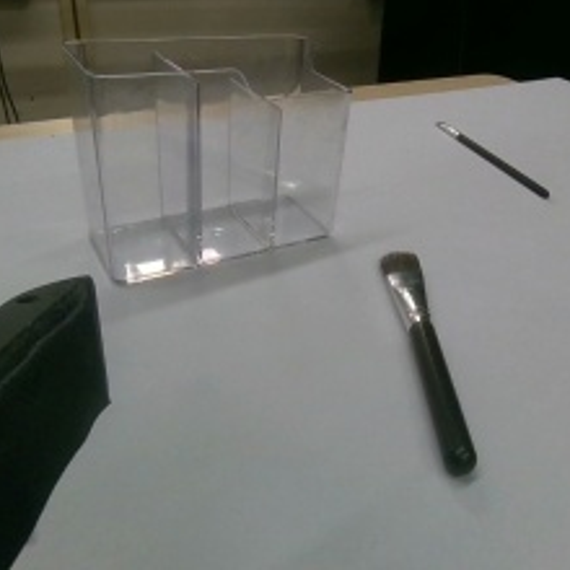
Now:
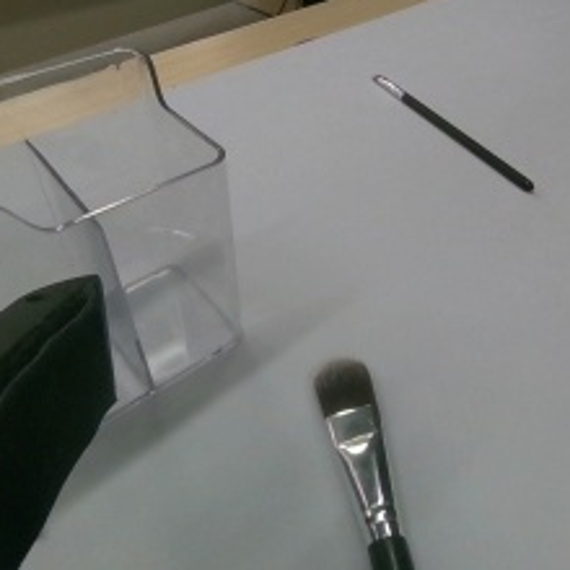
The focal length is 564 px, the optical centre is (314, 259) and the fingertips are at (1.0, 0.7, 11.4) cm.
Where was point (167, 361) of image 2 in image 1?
[281, 237]
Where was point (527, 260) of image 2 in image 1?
[539, 231]
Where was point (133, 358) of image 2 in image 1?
[260, 231]
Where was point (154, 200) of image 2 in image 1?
[299, 107]
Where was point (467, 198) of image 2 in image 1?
[498, 195]
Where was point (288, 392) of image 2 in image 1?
[361, 264]
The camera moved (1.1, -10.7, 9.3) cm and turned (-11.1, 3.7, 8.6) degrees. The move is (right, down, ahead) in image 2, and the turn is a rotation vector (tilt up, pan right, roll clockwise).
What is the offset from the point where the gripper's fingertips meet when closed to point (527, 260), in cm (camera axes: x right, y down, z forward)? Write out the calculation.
Match in image 1: (539, 231)
Lens distortion: small
With the camera's turn undone = (539, 231) rotated by (11.1, -3.7, -8.6) degrees = (490, 90)
Disparity in y = 90 - 260 = -170 px
Pixels from centre = 90 - 259 = -169 px
Depth = (focal length × move down - pixels from centre × move ahead) / disparity = (564 × (-10.7) - (-169) × 9.3) / (-170) = (-6034.8 - (-1571.7)) / (-170) = -4463.1 / (-170) = 26.3 cm
Right of the camera = (x - centre x) × depth / focal length = (527 - 314) × 26.3 / 564 = 9.9 cm
Down from the camera = (y - centre y) × depth / focal length = (260 - 259) × 26.3 / 564 = 0.0 cm
From the fingertips = (right, down, depth) - fingertips = (9.9, 0.0, 26.3) - (1.0, 0.7, 11.4) = (8.9, -0.7, 14.9) cm
Between the fingers? no
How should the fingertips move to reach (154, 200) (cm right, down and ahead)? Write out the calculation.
Match in image 1: (299, 107)
Lens distortion: small
With the camera's turn undone = (299, 107) rotated by (11.1, -3.7, -8.6) degrees = (227, -12)
Disparity in y = -12 - 200 = -212 px
Pixels from centre = -12 - 259 = -271 px
Depth = (focal length × move down - pixels from centre × move ahead) / disparity = (564 × (-10.7) - (-271) × 9.3) / (-212) = (-6034.8 - (-2520.3)) / (-212) = -3514.5 / (-212) = 16.6 cm
Right of the camera = (x - centre x) × depth / focal length = (154 - 314) × 16.6 / 564 = -4.7 cm
Down from the camera = (y - centre y) × depth / focal length = (200 - 259) × 16.6 / 564 = -1.7 cm
From the fingertips = (right, down, depth) - fingertips = (-4.7, -1.7, 16.6) - (1.0, 0.7, 11.4) = (-5.7, -2.4, 5.2) cm
Between the fingers? no
